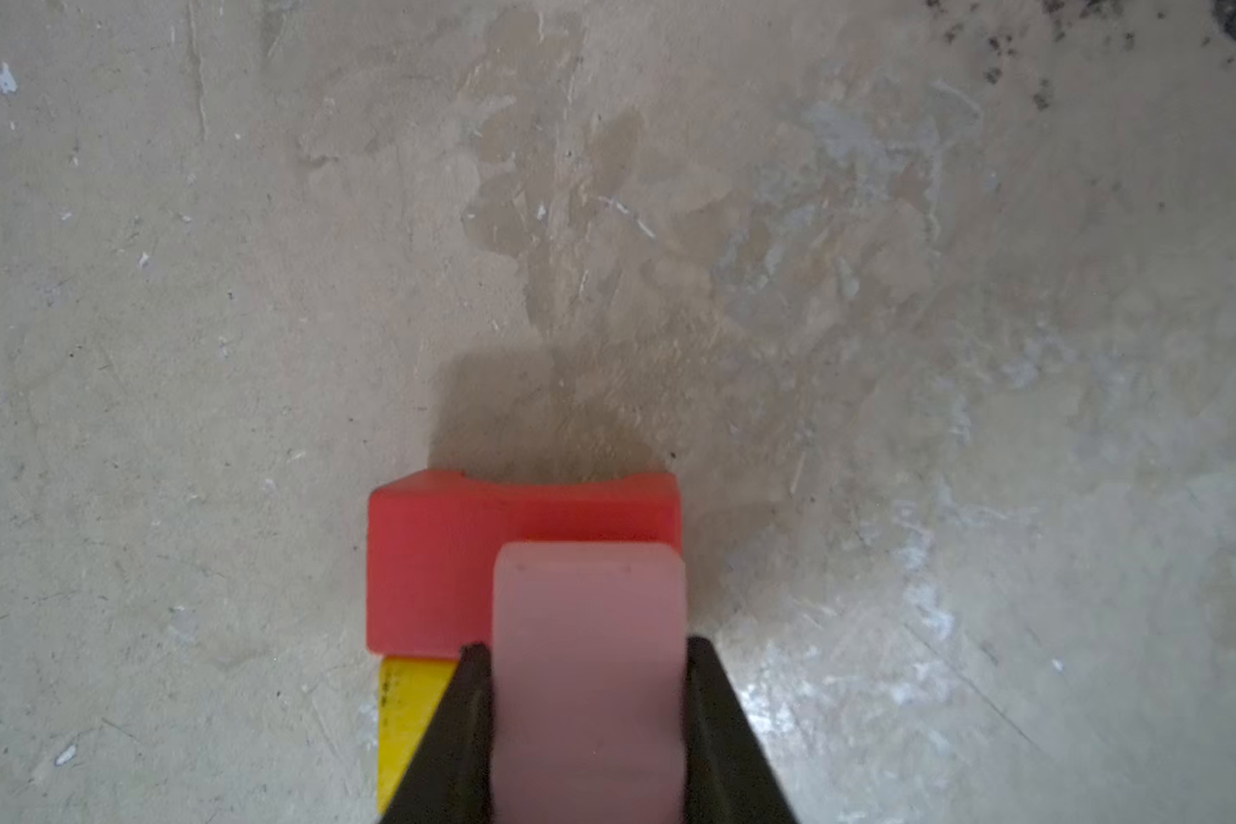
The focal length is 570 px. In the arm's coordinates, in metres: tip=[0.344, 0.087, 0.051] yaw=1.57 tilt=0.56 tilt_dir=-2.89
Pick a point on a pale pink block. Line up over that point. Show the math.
Pale pink block: at (586, 686)
Where the gripper would land: (568, 682)
Gap right in the picture ≈ 0.005 m
Gap up in the picture ≈ 0.005 m
Picture right, in the arm's axes = (cos(yaw), sin(yaw)) = (cos(1.57), sin(1.57)) = (0.001, 1.000)
Picture up, in the arm's axes = (-sin(yaw), cos(yaw)) = (-1.000, 0.001)
Move = gap right × picture right + gap up × picture up = 0.005 × (0.001, 1.000) + 0.005 × (-1.000, 0.001) = (-0.005, 0.005) m
Goal = tip + move = (0.344, 0.087) + (-0.005, 0.005) = (0.339, 0.092) m
Distance to move = √((-0.005)² + 0.005²) = 0.007 m
Already lined up (within 0.02 m)? 0.007 < 0.02, so yes
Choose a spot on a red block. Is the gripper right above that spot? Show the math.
Red block: at (433, 561)
Where the gripper would land: (568, 682)
Gap right in the picture ≈ -0.027 m
Gap up in the picture ≈ 0.015 m
Picture right, in the arm's axes = (cos(yaw), sin(yaw)) = (cos(1.57), sin(1.57)) = (0.001, 1.000)
Picture up, in the arm's axes = (-sin(yaw), cos(yaw)) = (-1.000, 0.001)
Move = gap right × picture right + gap up × picture up = -0.027 × (0.001, 1.000) + 0.015 × (-1.000, 0.001) = (-0.015, -0.027) m
Goal = tip + move = (0.344, 0.087) + (-0.015, -0.027) = (0.329, 0.060) m
Distance to move = √((-0.015)² + (-0.027)²) = 0.031 m
Lined up (within 0.02 m)? 0.031 ≥ 0.02, so no
